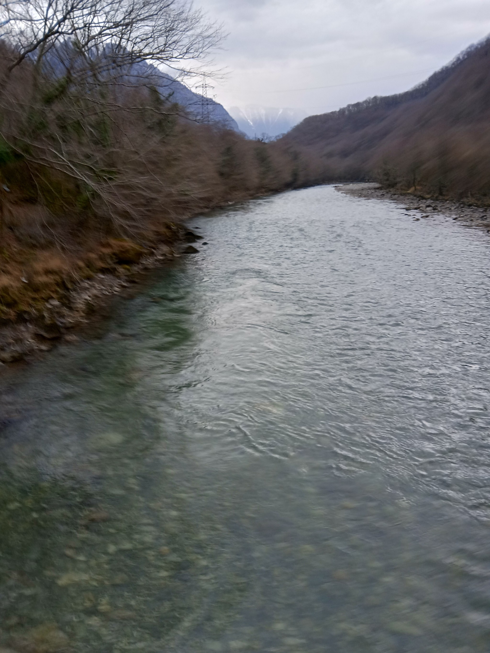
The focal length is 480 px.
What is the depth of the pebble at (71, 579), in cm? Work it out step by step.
Edge pixels: (56, 582), (88, 575)
Actual size ≈ 27.7 cm
Size in the image = √((88 − 56)² + (582 − 575)²) = 33 px
Distance from the camera = focal length × actual size / size in the image = 480 × 27.7 / 33 = 402.9 cm
